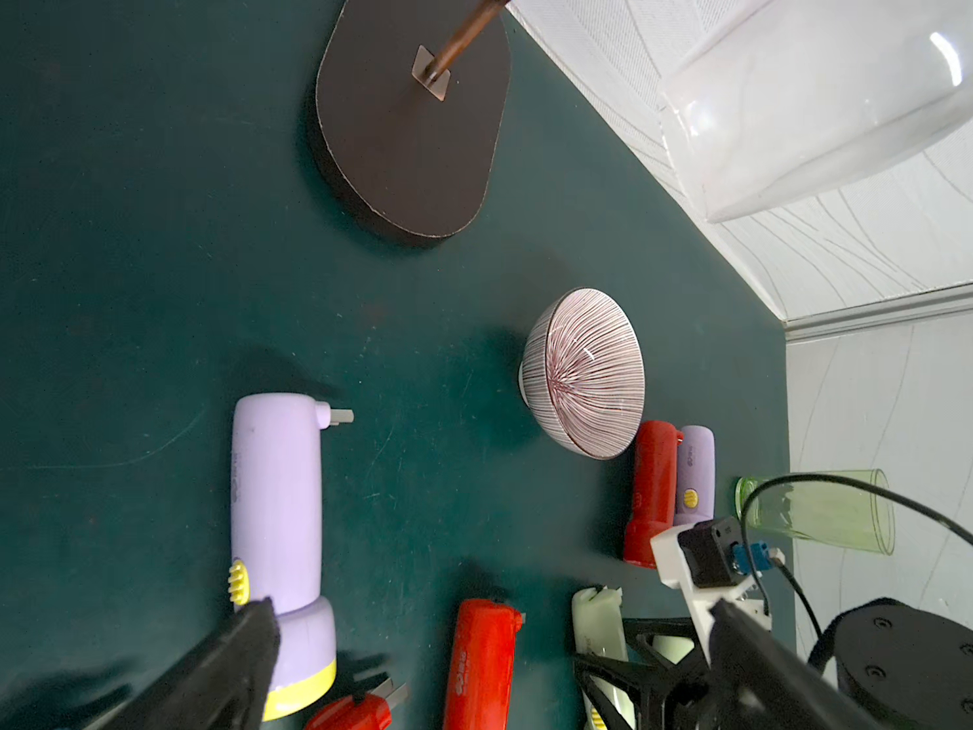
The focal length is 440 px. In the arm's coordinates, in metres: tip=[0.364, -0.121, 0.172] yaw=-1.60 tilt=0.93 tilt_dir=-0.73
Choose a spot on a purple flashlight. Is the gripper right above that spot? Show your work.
Purple flashlight: at (277, 504)
Spot straight below the gripper: (301, 553)
Offset right in the image ≈ -0.012 m
Offset up in the image ≈ 0.020 m
Image right, in the arm's axes = (cos(yaw), sin(yaw)) = (cos(-1.60), sin(-1.60)) = (-0.029, -1.000)
Image up, in the arm's axes = (-sin(yaw), cos(yaw)) = (1.000, -0.029)
Move = offset right × image right + offset up × image up = -0.012 × (-0.029, -1.000) + 0.020 × (1.000, -0.029) = (0.020, 0.011) m
New position = tip + move = (0.364, -0.121) + (0.020, 0.011) = (0.384, -0.110) m
Distance to move = √(0.020² + 0.011²) = 0.023 m
Lined up (within 0.02 m)? 0.023 ≥ 0.02, so no
